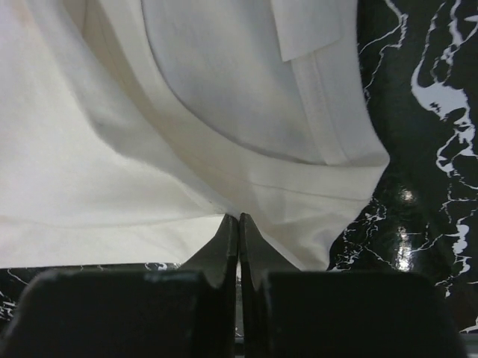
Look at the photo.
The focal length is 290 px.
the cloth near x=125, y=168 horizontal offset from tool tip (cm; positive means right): -6.2
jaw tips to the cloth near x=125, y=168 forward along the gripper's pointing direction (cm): 2.7
